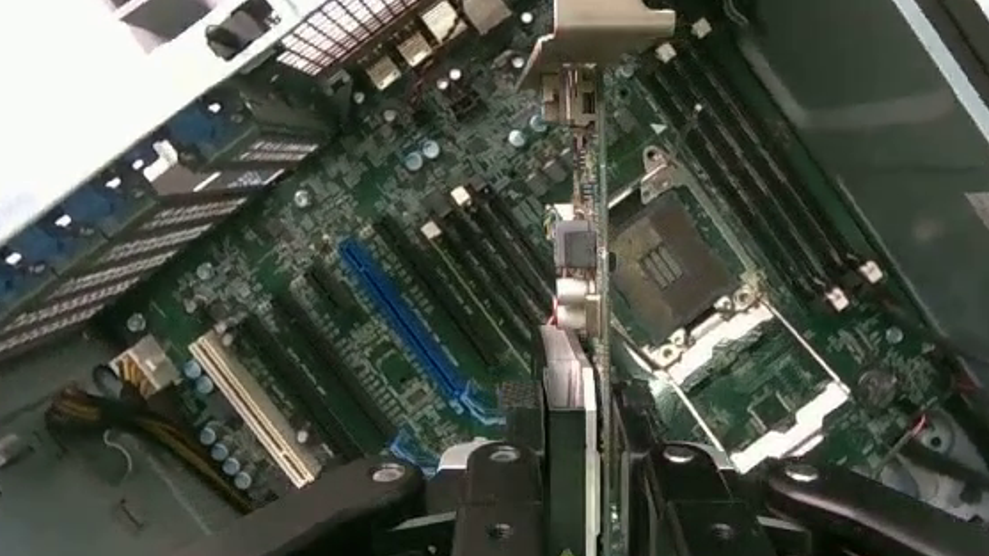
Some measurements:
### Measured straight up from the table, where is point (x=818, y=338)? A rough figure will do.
2cm

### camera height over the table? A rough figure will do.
36cm

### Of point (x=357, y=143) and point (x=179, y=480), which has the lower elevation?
Point (x=357, y=143)

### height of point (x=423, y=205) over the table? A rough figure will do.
2cm

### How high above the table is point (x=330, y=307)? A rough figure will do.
2cm

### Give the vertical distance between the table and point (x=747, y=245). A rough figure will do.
2cm

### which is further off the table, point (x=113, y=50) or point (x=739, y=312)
Point (x=739, y=312)

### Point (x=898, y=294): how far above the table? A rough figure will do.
3cm

